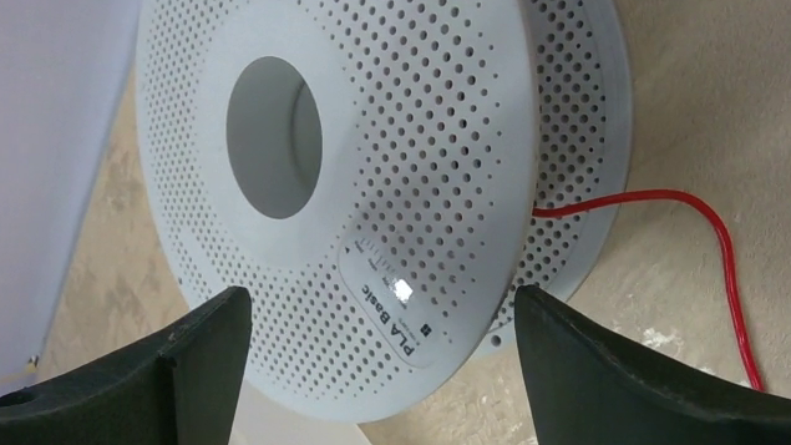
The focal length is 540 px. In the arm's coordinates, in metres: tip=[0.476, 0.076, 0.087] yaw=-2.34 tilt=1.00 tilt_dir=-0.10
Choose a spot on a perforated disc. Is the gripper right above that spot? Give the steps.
Perforated disc: pixel (349, 36)
Where the gripper would land: (397, 292)
Offset right in the picture ≈ -0.015 m
Offset up in the picture ≈ 0.070 m
Picture right, in the arm's axes = (cos(yaw), sin(yaw)) = (cos(-2.34), sin(-2.34)) = (-0.696, -0.718)
Picture up, in the arm's axes = (-sin(yaw), cos(yaw)) = (0.718, -0.696)
Move = offset right * picture right + offset up * picture up = -0.015 * (-0.696, -0.718) + 0.070 * (0.718, -0.696) = (0.061, -0.038) m
Target = tip + move = (0.476, 0.076) + (0.061, -0.038) = (0.537, 0.038) m
Length of the move = sqrt(0.061^2 + (-0.038)^2) = 0.072 m
Lined up (within 0.02 m)? 0.072 >= 0.02, so no
